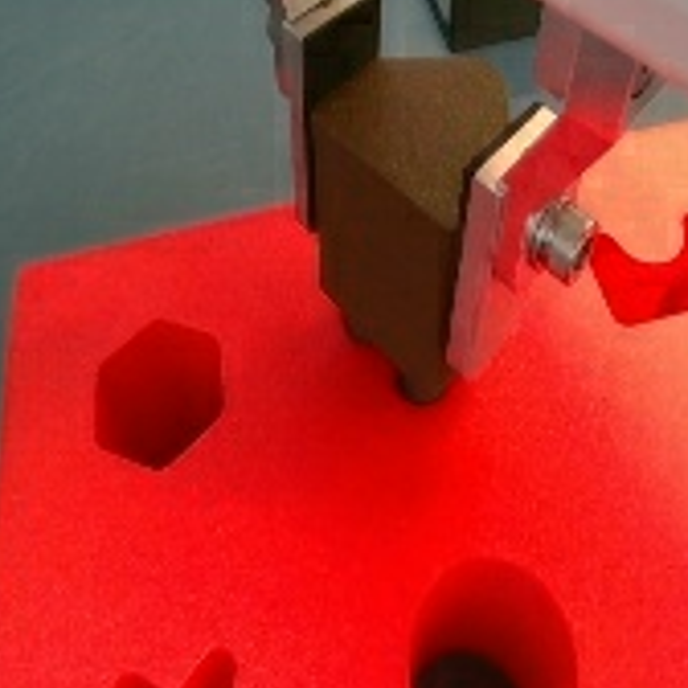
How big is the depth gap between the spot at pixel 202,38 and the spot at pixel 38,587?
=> Roughly 187 mm farther from the camera.
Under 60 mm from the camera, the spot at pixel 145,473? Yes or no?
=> No
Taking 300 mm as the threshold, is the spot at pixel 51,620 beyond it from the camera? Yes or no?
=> No
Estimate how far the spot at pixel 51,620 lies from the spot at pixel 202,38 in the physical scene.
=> About 248 mm.
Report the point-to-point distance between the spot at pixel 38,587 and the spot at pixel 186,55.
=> Just about 233 mm.
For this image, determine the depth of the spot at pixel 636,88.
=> I'd say 96 mm.
